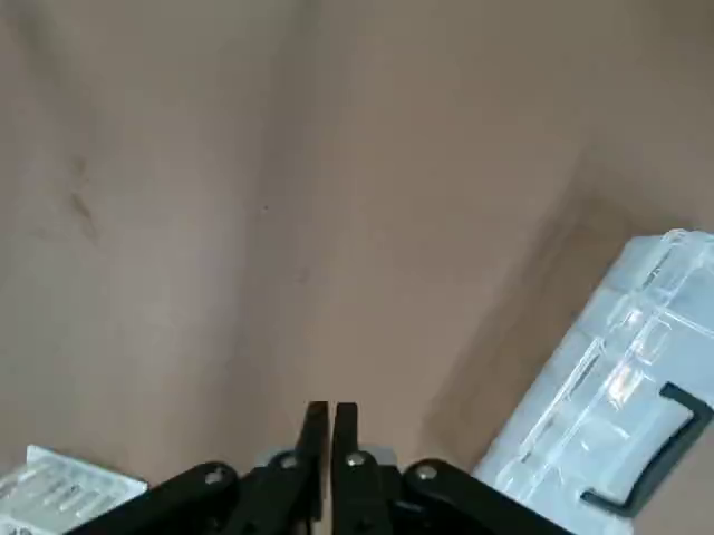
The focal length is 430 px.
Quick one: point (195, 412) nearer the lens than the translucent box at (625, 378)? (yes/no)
no
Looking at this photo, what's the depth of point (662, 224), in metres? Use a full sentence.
In camera coordinates, point (662, 224) has a depth of 0.443 metres.
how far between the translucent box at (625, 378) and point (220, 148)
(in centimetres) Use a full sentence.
The distance of the translucent box at (625, 378) from point (220, 148) is about 51.5 centimetres.
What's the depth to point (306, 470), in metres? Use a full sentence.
The camera is separated from point (306, 470) by 0.112 metres.
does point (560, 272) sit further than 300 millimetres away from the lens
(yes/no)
yes
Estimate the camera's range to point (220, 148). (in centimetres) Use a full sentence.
From where the picture was taken, point (220, 148) is about 54.9 centimetres away.
